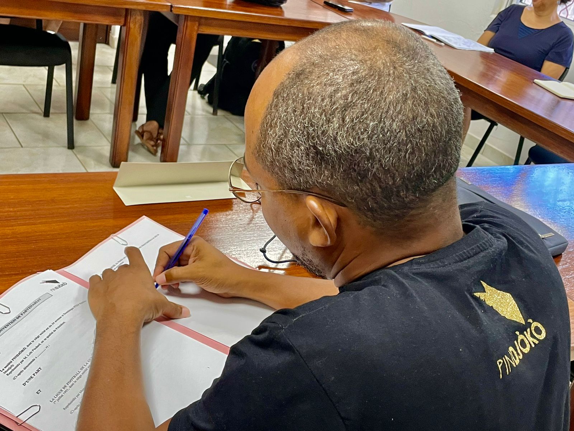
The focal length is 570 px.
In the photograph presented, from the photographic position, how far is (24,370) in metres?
0.73

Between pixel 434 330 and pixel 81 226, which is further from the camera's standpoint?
pixel 81 226

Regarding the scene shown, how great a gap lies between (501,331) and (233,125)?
3261 millimetres

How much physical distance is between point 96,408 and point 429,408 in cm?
39

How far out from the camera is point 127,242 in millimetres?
1009

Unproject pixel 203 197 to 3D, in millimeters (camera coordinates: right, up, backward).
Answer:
(-176, 38, -1199)

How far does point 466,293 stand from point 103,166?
8.08 ft

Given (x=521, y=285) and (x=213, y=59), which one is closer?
(x=521, y=285)

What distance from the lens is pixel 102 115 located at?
3.38 metres

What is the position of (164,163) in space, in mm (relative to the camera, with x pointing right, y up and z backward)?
(-251, 107, -1165)

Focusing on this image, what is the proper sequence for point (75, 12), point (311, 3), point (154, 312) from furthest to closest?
point (311, 3), point (75, 12), point (154, 312)

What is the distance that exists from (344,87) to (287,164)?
0.39 feet

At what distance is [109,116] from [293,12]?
134 centimetres

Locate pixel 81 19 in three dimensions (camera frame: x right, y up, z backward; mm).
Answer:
(-797, 759, -2197)

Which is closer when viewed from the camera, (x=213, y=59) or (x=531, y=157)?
(x=531, y=157)

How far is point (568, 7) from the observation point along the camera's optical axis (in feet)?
12.8

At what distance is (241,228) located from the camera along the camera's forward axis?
1.15 metres

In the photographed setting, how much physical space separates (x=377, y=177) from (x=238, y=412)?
28 centimetres

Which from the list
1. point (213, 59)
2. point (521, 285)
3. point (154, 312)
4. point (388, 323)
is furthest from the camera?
point (213, 59)

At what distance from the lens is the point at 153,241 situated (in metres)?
1.03

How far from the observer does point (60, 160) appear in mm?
2793

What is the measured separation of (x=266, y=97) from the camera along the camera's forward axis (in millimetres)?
678

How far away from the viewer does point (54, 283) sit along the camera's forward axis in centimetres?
87
